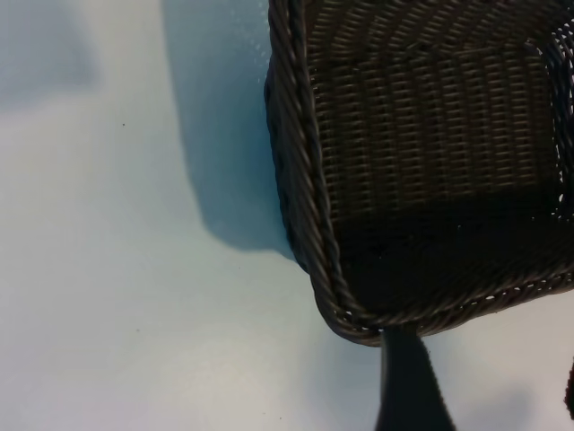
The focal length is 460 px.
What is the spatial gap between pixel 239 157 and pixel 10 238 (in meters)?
0.09

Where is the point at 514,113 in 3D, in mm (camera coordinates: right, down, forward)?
(106, -43, 225)

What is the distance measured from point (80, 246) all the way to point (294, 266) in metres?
0.09

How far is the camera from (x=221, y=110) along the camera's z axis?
18.7 centimetres

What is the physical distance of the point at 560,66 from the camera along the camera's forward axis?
0.748ft

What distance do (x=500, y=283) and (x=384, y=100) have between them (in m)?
0.09

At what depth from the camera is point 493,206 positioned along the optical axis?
0.726 ft

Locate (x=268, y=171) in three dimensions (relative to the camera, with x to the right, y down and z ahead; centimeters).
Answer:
(-1.0, -1.4, 19.6)

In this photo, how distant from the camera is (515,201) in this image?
22.5cm

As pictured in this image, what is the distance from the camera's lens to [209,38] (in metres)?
0.18

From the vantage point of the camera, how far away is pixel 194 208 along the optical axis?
18.4 centimetres

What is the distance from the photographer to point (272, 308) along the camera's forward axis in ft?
0.65

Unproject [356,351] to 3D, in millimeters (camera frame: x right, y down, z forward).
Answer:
(30, 69, 217)

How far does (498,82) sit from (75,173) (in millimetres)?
189

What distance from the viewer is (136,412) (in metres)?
0.18

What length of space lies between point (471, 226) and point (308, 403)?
0.359ft

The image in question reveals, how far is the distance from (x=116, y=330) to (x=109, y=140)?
0.07m

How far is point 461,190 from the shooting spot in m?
0.22
